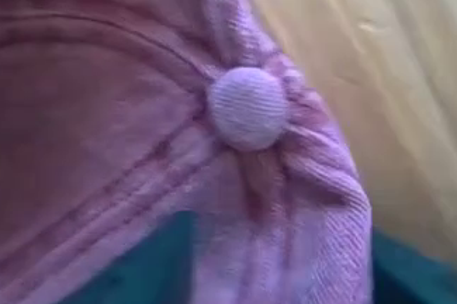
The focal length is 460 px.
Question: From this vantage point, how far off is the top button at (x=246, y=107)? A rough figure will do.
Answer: 10 cm

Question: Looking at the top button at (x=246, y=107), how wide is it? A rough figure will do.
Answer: 2 cm

